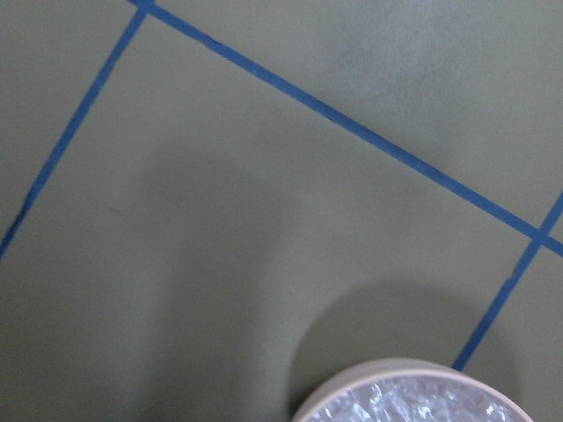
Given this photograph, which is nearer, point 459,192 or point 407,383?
point 407,383

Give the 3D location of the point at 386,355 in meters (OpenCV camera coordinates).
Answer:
(0.092, 0.130, 0.361)

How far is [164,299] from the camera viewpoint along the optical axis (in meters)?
0.364

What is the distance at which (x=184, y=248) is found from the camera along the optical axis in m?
0.362

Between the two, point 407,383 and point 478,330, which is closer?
point 407,383

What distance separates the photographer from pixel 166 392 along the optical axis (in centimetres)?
36.6

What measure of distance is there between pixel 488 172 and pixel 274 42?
0.219 m

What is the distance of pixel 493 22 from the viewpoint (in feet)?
1.149

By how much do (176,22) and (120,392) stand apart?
0.334 m

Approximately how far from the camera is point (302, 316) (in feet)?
1.186

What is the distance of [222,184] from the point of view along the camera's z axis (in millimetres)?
359

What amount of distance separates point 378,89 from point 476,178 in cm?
11.5

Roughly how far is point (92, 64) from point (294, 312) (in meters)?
0.282

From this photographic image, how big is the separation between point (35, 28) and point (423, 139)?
1.166ft

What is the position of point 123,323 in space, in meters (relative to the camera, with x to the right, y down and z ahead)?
(-0.143, 0.102, 0.365)

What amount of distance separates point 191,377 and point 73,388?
0.109 metres

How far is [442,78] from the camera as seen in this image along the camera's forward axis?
13.89 inches

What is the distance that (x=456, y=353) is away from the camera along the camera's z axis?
0.360 metres

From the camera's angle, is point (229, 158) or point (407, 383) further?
point (229, 158)

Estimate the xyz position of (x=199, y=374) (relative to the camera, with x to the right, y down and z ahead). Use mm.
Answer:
(-75, 148, 365)

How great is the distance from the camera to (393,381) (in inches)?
12.52
